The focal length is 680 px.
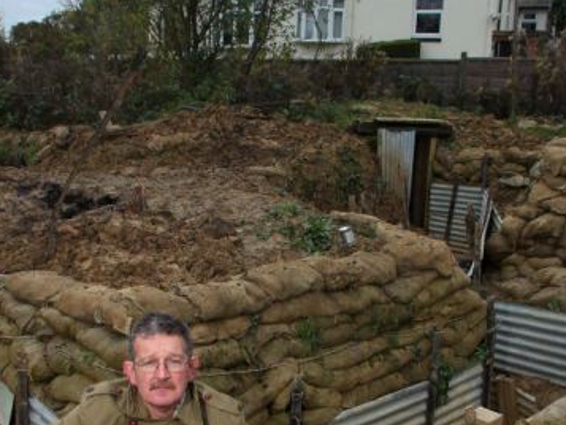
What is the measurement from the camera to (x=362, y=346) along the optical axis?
15.7 feet

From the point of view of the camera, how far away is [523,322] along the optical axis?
6928 mm

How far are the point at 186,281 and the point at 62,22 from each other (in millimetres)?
10684

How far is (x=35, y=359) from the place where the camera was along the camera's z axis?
4034 millimetres

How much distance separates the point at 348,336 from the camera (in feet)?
15.6

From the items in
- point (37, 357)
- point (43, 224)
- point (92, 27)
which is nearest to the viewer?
point (37, 357)

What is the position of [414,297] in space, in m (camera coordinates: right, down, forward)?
(1.01, 0.67, 5.21)

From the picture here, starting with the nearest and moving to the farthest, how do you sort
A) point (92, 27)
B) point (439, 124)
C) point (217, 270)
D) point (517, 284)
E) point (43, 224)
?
point (217, 270), point (43, 224), point (517, 284), point (439, 124), point (92, 27)

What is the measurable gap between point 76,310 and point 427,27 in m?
18.8

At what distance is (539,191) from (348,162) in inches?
95.4

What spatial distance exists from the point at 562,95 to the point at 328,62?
4.48 meters

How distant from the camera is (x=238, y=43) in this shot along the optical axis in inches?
494

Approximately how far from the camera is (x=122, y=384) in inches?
96.6

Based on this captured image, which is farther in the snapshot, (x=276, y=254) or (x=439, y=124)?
(x=439, y=124)

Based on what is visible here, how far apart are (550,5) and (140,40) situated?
14613 mm

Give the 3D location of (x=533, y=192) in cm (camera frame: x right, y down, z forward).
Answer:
(292, -19, 805)

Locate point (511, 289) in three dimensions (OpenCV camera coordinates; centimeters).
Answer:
(257, 89, 763)

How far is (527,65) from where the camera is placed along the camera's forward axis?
522 inches

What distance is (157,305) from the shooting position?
3840 mm

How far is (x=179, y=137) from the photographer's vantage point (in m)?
8.94

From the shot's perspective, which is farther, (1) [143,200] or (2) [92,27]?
(2) [92,27]

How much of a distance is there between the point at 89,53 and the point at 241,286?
9506 millimetres
